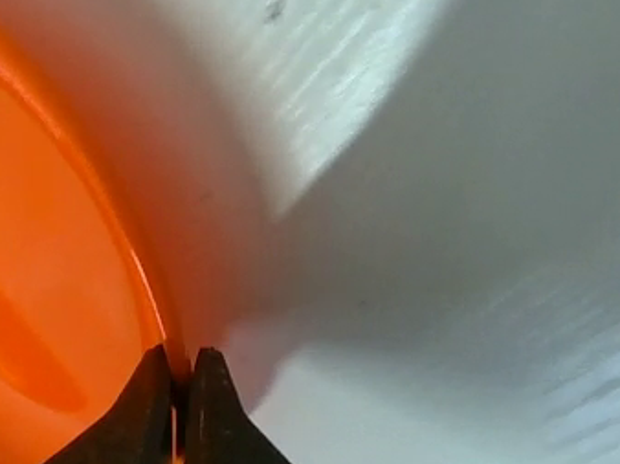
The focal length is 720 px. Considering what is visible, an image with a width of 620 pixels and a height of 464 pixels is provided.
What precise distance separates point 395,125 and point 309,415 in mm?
69

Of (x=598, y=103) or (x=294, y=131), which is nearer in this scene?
(x=598, y=103)

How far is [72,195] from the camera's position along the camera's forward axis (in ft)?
0.483

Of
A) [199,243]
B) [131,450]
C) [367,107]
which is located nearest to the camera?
[131,450]

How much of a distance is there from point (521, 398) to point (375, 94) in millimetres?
57

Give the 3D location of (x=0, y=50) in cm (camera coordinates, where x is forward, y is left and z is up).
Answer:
(12.8, 5.7, 3.4)

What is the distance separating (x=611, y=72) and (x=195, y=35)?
0.203ft

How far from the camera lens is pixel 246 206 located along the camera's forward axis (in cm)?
13.1

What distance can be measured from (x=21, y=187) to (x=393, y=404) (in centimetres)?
9.2

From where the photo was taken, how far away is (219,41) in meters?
0.117

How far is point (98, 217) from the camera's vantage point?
0.147 m

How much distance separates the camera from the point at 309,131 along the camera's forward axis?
118 millimetres

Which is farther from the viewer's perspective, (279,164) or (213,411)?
(279,164)

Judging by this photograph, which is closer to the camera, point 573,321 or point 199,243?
point 573,321

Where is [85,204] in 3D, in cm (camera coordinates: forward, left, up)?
(14.6, 4.7, 0.6)

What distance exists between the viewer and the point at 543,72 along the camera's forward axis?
0.099 meters

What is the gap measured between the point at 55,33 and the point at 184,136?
3.2cm

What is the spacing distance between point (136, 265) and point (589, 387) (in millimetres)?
80

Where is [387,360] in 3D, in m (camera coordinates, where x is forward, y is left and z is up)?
(0.134, -0.014, -0.024)

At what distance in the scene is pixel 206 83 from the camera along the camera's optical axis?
12.2 cm

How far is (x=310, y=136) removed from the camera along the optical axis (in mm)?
118

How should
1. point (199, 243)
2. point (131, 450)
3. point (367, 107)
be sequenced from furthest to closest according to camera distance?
1. point (199, 243)
2. point (367, 107)
3. point (131, 450)

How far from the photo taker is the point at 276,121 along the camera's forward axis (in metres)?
0.120
